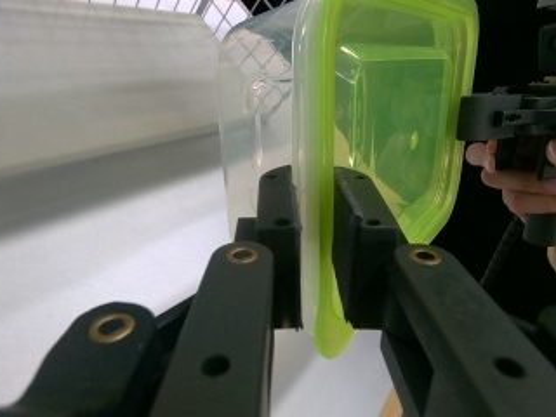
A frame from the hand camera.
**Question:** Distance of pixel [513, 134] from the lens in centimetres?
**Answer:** Around 21.5 cm

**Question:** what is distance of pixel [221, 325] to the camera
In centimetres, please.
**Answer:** Around 5.8 cm

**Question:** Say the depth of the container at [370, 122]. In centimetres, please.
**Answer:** Around 18.2 cm

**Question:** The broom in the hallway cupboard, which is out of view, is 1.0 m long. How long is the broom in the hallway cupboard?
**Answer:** 1.0 m

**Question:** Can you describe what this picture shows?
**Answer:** A black gripper is holding the rim of a clear plastic container with a bright green lid above a white surface, with a hand and another black device at the right.

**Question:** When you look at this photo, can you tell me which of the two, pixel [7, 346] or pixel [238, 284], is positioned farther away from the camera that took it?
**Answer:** Pixel [7, 346]

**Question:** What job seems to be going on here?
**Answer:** Handling a lidded plastic container

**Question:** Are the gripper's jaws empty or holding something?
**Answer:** They are holding something between them.

